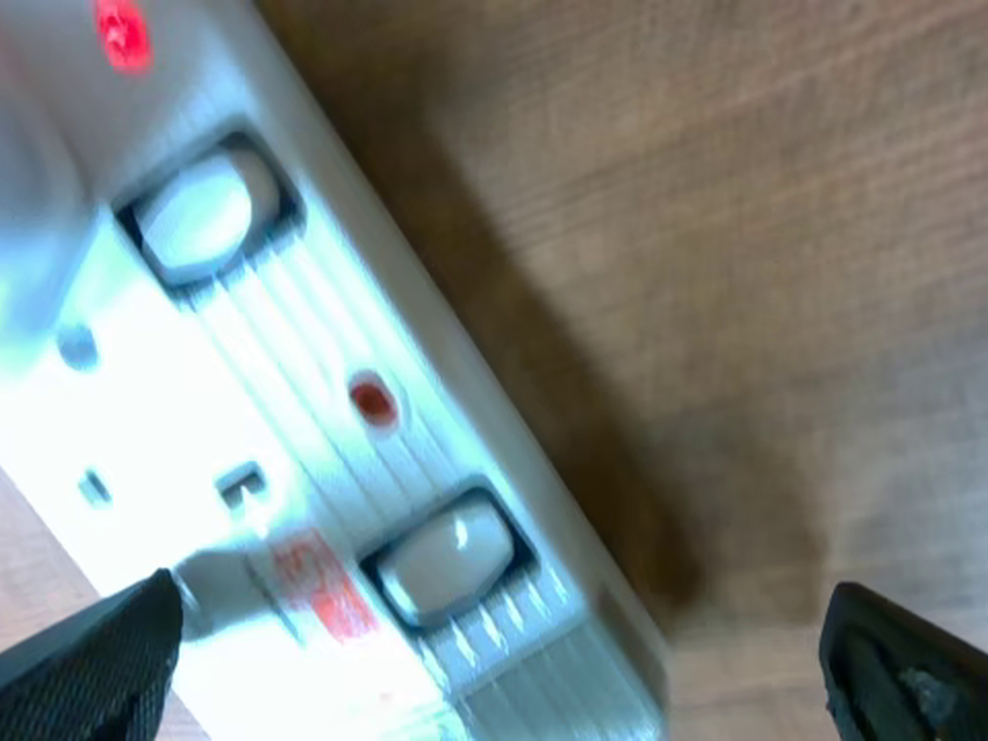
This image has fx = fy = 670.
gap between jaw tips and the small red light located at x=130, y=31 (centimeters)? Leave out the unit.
8.8
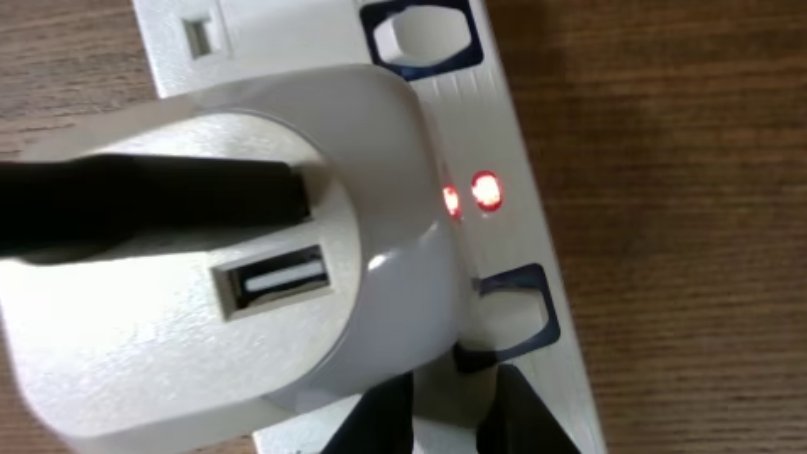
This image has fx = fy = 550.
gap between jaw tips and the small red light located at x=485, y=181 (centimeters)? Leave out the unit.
3.7
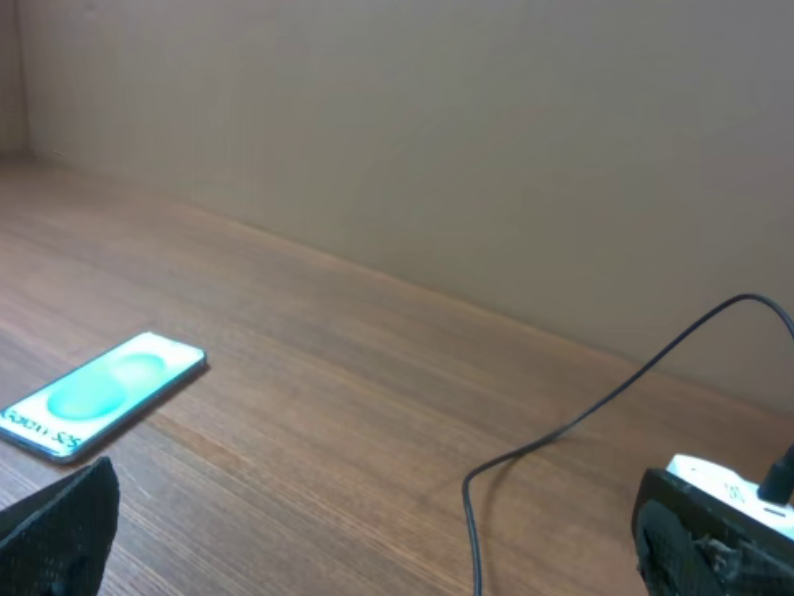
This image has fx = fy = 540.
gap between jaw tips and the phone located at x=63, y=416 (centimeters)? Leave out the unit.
33.7
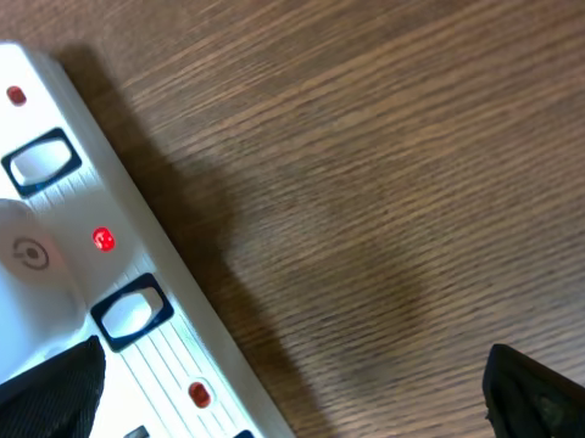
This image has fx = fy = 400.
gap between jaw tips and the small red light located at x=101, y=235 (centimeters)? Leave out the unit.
6.8
